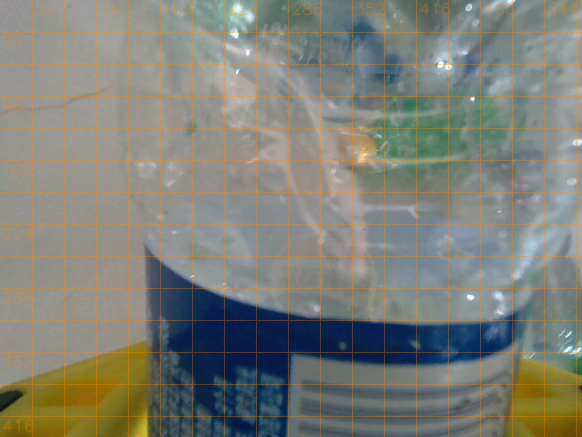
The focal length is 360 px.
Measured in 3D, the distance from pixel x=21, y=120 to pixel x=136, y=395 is two hundred forty millimetres.
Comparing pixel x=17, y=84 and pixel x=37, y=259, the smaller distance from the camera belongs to pixel x=37, y=259.
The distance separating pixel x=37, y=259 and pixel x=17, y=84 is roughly one hundred twenty-three millimetres.
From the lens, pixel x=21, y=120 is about two hundred twenty-nine millimetres away.
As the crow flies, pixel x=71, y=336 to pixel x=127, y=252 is fifty-four millimetres.
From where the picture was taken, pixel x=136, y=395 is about sixty-four millimetres away.
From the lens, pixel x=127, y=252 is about two hundred nineteen millimetres away.
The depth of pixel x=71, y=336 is one hundred ninety-five millimetres.
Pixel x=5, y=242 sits two hundred two millimetres from the camera.
